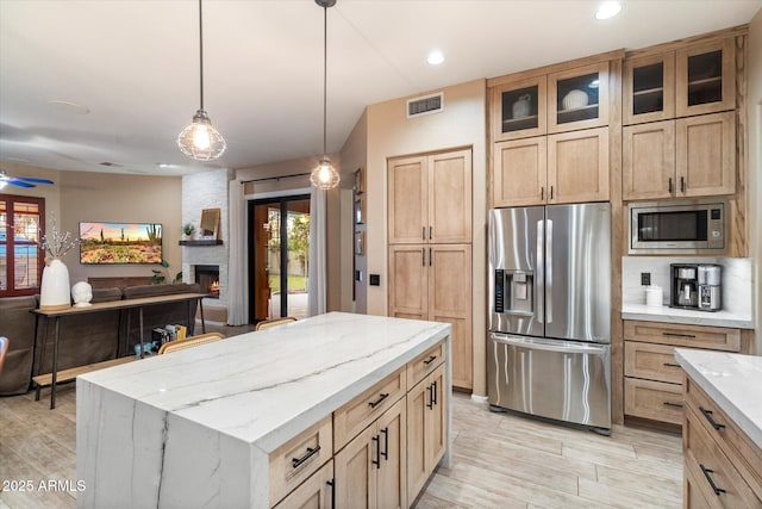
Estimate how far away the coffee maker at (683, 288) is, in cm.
274.2
